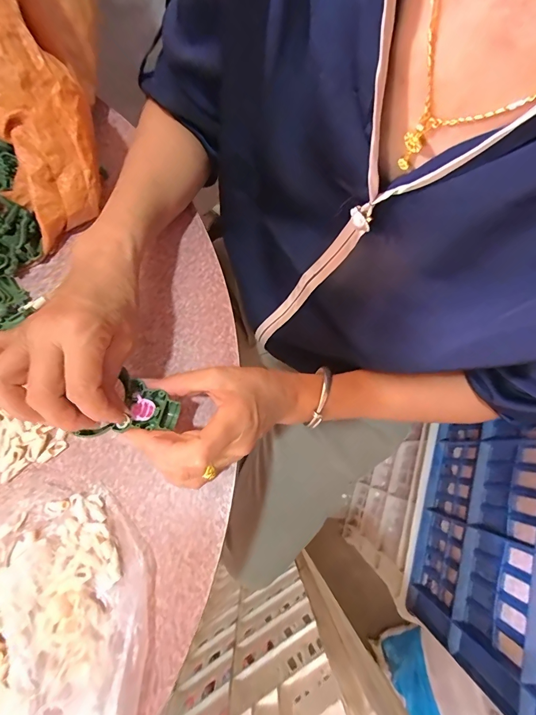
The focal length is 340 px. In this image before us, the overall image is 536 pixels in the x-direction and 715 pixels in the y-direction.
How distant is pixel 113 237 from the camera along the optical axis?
0.273 m

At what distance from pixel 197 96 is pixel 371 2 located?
7.28 inches

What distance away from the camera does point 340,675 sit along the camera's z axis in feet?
0.987

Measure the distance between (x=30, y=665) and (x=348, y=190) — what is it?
0.417 metres

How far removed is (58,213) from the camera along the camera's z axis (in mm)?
336

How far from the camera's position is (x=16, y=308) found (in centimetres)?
33.4

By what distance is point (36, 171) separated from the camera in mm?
316

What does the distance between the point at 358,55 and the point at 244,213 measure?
0.617 feet

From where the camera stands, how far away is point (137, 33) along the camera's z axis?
49.0cm

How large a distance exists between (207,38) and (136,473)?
343 millimetres

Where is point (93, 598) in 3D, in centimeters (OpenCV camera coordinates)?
(-13.7, 18.9, 27.1)

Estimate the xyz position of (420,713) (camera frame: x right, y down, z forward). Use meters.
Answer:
(0.347, 0.811, 0.784)

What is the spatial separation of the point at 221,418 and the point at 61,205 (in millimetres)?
272

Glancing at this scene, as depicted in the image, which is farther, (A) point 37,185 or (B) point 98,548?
(A) point 37,185

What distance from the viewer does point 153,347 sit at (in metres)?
0.331

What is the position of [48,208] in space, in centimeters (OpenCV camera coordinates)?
(-20.9, -14.2, 32.9)

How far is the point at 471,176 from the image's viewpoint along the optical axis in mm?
172

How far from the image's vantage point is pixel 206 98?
0.287 m

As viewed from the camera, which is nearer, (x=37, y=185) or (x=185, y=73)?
(x=185, y=73)

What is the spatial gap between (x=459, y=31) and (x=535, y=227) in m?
0.100

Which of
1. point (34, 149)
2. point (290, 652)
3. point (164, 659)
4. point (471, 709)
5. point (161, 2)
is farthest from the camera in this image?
point (471, 709)

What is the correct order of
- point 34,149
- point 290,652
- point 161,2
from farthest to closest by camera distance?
point 161,2, point 290,652, point 34,149
